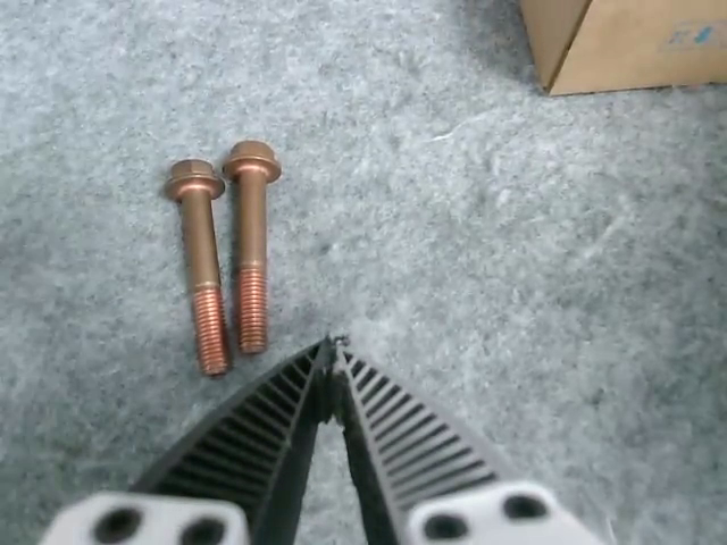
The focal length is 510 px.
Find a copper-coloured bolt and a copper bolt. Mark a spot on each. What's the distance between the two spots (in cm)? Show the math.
Copper-coloured bolt: pixel (251, 165), depth ≈ 18.0 cm
Copper bolt: pixel (193, 184), depth ≈ 17.8 cm
Gap across the image ≈ 2.1 cm
Depth gap = 18.0 - 17.8 = 0.2 cm
Straight-line distance = sqrt(gap across the image^2 + depth gap^2) = sqrt(2.1^2 + 0.2^2) = 2.1 cm
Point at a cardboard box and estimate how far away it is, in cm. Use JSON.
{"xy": [592, 45], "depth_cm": 17.8}
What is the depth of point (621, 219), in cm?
18.0
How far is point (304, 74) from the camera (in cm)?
20.9
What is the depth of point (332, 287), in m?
0.175
